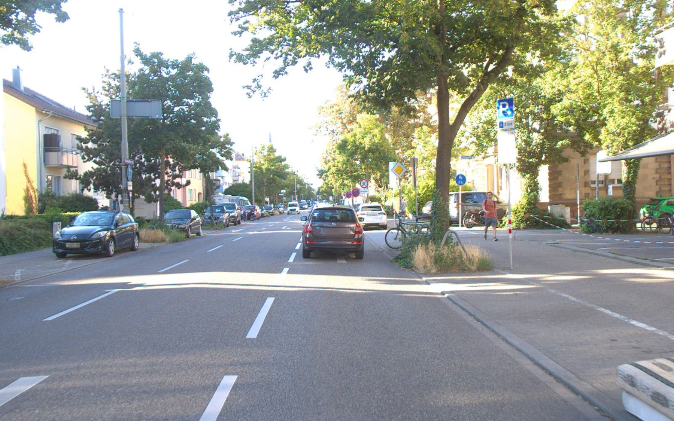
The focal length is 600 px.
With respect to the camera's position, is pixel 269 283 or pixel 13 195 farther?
pixel 13 195

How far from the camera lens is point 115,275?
45.6ft

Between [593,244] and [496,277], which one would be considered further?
[593,244]

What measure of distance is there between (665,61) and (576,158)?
12.8 m

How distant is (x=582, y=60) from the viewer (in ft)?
73.6

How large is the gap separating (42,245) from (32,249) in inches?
33.7

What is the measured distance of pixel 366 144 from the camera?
124 ft

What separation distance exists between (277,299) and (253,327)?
7.23 feet

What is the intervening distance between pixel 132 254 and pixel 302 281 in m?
11.5

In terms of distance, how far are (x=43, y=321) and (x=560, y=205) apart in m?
28.6

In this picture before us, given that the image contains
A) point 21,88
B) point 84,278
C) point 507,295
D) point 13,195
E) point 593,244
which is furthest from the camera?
point 21,88

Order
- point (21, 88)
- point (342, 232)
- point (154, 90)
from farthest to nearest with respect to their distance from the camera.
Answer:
point (21, 88) → point (154, 90) → point (342, 232)

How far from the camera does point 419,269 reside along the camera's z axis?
1384 cm

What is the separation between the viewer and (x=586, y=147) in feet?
103

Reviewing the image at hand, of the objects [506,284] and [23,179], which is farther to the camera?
[23,179]

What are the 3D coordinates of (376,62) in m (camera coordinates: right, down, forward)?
(0.91, -3.25, 13.88)

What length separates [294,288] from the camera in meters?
11.0

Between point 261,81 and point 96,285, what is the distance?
27.4ft

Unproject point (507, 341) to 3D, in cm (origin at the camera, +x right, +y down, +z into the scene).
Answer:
(193, 141, 686)

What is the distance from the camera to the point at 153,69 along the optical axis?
2758cm

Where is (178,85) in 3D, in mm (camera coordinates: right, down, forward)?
(-7320, -5516, 27964)

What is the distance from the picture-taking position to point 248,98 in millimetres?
18505

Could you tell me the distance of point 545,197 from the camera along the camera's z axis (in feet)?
115
